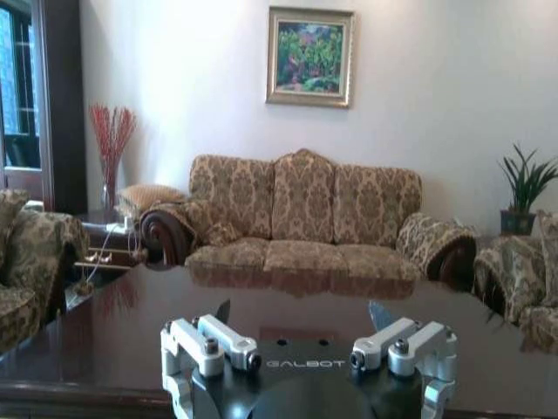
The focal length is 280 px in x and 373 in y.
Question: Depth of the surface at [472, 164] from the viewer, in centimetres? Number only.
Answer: 270.5

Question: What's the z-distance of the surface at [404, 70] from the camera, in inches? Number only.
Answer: 104.8

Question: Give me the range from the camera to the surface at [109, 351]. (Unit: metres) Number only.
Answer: 0.853

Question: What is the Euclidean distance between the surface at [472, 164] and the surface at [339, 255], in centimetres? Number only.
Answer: 162.7

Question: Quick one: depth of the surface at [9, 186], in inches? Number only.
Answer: 96.7

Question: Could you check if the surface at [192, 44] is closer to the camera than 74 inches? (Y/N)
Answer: N.

